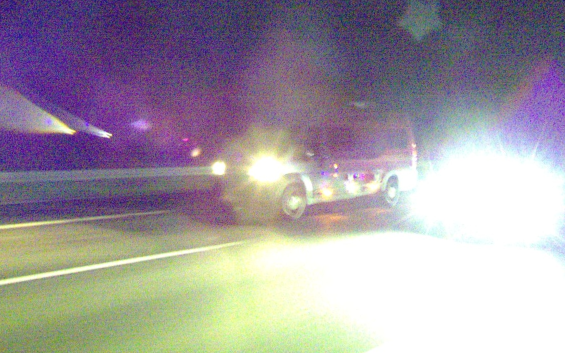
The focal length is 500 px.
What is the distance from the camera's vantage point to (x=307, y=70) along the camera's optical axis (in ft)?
112

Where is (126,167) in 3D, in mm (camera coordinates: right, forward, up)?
(-6242, 19309, 302)

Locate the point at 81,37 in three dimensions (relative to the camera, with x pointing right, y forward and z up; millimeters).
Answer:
(-9912, 23077, 6594)

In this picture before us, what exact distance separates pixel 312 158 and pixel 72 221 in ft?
17.3

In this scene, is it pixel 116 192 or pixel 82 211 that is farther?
pixel 116 192

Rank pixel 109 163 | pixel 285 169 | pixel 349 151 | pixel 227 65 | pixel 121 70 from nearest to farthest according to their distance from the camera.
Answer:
pixel 285 169 < pixel 349 151 < pixel 109 163 < pixel 121 70 < pixel 227 65

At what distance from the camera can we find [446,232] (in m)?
9.40

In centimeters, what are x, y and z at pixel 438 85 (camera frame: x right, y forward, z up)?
(1553, 5293, 891)

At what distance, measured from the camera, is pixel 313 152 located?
11.0 meters

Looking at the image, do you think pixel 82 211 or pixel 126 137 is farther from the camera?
pixel 126 137

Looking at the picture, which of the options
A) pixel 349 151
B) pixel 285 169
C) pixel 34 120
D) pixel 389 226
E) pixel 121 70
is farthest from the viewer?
pixel 34 120

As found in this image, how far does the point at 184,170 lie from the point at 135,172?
7.21ft

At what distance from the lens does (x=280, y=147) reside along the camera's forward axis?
13237mm

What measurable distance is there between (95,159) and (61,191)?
11.9 ft

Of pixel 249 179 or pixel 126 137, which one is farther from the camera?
pixel 126 137

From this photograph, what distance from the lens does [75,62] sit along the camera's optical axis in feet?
72.3

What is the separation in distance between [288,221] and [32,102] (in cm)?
1750

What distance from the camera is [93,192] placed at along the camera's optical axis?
1516cm

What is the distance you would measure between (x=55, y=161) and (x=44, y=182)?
11.7 ft

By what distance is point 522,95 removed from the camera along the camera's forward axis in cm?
4789

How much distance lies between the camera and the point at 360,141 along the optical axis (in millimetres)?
12619

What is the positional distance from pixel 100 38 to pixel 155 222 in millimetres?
16420

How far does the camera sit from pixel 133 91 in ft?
75.6
